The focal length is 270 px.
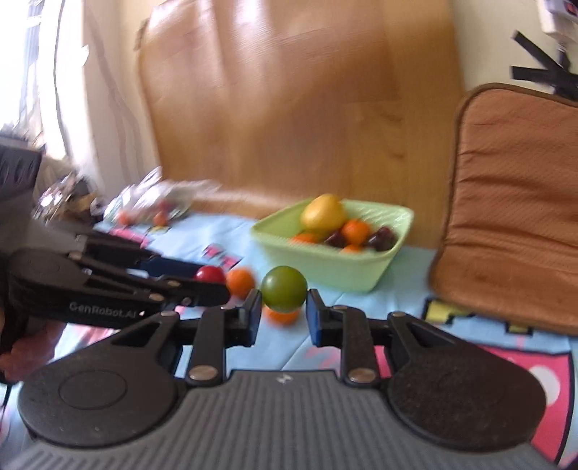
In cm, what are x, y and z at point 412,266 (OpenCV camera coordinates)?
(15.9, 4.2, 29.7)

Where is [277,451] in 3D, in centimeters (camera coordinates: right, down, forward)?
(-0.1, 3.7, 3.4)

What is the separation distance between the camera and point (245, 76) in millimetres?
422

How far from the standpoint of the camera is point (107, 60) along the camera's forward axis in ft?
1.993

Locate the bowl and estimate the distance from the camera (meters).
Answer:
(339, 268), 0.254 meters

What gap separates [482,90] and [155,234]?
0.580 m

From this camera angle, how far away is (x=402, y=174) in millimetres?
357

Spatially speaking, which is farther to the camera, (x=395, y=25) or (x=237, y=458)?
(x=395, y=25)

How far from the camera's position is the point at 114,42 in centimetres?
59.8

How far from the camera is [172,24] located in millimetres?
456

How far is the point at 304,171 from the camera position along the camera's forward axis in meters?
0.454

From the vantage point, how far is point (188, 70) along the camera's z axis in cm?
49.8

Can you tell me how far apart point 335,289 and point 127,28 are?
0.943m

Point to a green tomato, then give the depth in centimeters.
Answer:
[284, 294], 13.6 centimeters

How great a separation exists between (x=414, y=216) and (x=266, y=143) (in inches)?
11.09

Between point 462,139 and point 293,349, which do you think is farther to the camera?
point 462,139

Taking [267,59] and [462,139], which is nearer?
[462,139]

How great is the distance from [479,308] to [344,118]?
0.305m

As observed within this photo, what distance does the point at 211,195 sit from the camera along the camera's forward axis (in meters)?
0.571

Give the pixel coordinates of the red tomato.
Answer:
(210, 275)
